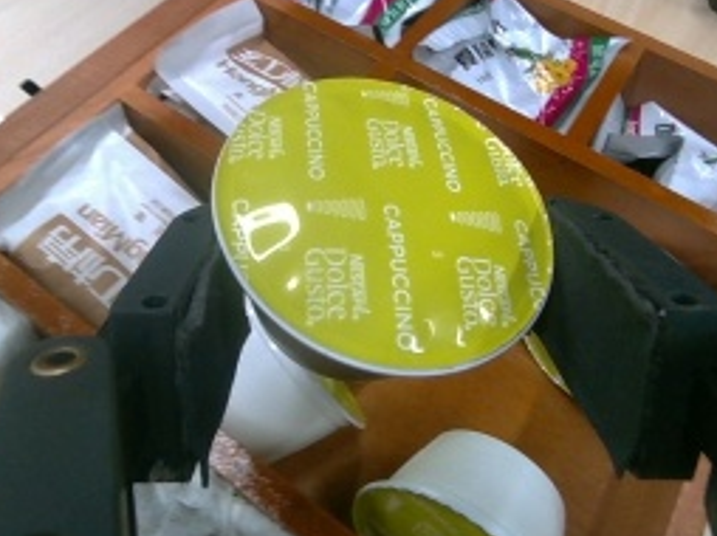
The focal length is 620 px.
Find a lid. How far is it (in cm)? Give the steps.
Pixel: (379, 215)
Edges: (218, 227), (549, 227)
Size in pixels = 549 - 218 = 331 px
Actual size ≈ 4.9 cm
Depth = focal length · actual size / size in pixels = 620 · 4.9 / 331 = 9.2 cm
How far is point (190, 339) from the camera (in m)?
0.07
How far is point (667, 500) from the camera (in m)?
0.14
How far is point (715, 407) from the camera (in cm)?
6.8
